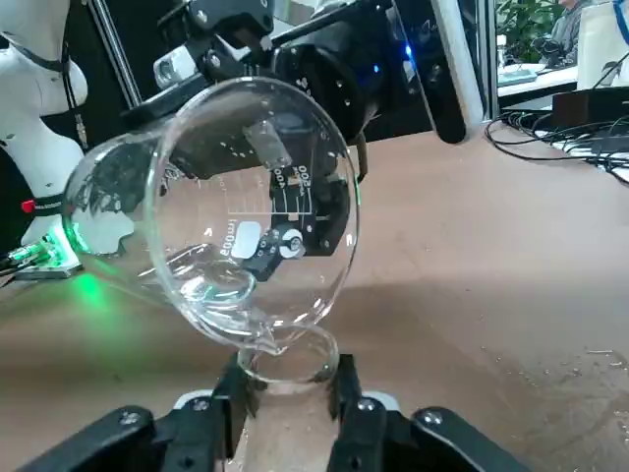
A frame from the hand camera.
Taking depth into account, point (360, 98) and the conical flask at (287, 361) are eighteen centimetres apart.
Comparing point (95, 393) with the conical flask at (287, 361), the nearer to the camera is the conical flask at (287, 361).
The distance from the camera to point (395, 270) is fifty centimetres.
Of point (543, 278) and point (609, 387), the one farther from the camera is point (543, 278).
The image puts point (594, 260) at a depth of forty-three centimetres.
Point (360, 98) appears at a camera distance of twenty-six centimetres.
